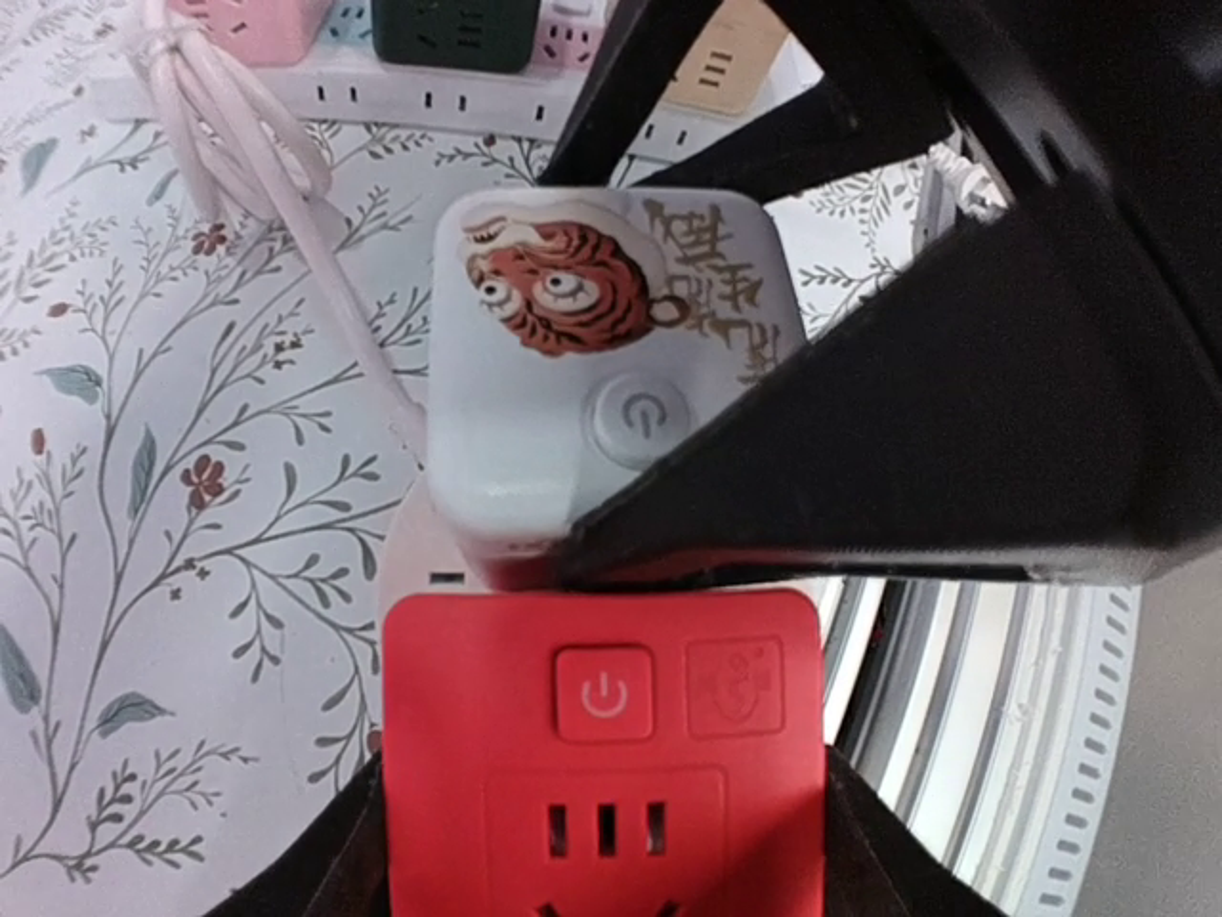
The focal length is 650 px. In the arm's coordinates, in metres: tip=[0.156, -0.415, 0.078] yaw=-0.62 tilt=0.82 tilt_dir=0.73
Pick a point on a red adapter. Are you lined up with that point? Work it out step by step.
Red adapter: pixel (602, 755)
Going straight down, the gripper lands at: (607, 786)
Offset right in the picture ≈ -0.005 m
Offset up in the picture ≈ 0.007 m
Picture right, in the arm's axes = (cos(yaw), sin(yaw)) = (cos(-0.62), sin(-0.62)) = (0.814, -0.581)
Picture up, in the arm's axes = (-sin(yaw), cos(yaw)) = (0.581, 0.814)
Move = offset right * picture right + offset up * picture up = -0.005 * (0.814, -0.581) + 0.007 * (0.581, 0.814) = (0.000, 0.009) m
Target = tip + move = (0.156, -0.415) + (0.000, 0.009) = (0.156, -0.406) m
Distance to move = sqrt(0.000^2 + 0.009^2) = 0.009 m
Lined up (within 0.02 m)? 0.009 < 0.02, so yes
